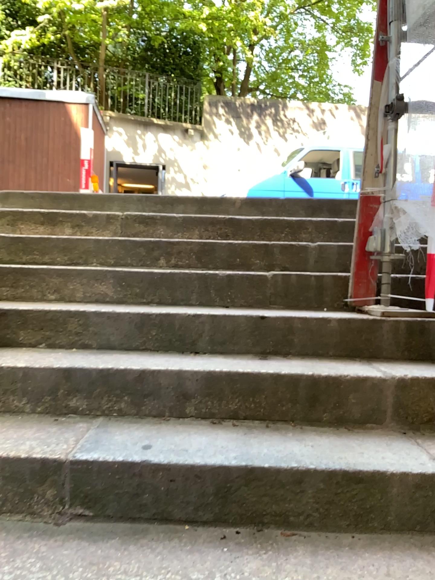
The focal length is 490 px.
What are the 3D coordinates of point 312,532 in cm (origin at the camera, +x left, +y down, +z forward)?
(-25, 65, 129)

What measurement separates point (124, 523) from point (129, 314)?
87cm

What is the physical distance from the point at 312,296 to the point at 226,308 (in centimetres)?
41

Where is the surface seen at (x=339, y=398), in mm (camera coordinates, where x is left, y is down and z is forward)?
(-411, 374, 1644)

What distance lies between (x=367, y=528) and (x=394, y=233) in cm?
118

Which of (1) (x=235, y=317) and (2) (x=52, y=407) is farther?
(1) (x=235, y=317)

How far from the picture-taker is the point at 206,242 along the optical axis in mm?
2648

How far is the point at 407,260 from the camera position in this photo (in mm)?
2225

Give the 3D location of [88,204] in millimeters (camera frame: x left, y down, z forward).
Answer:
(777, -504, 2902)

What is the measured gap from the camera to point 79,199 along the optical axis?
2.92m

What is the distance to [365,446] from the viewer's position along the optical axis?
4.76ft

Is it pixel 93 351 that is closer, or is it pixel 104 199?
pixel 93 351

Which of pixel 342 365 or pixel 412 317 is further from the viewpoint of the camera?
pixel 412 317

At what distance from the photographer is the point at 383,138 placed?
2.10m

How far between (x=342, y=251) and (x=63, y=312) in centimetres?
145

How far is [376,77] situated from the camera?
2.11 m

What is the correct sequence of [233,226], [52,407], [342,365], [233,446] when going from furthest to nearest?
[233,226] → [342,365] → [52,407] → [233,446]

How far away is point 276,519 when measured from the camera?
1311 millimetres

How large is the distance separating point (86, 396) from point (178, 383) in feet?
1.05

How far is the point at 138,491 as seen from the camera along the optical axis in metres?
1.32

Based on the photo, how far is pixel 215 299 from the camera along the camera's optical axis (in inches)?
89.4

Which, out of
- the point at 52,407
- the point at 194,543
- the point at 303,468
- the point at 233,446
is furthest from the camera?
the point at 52,407

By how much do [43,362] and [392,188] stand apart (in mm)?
1557
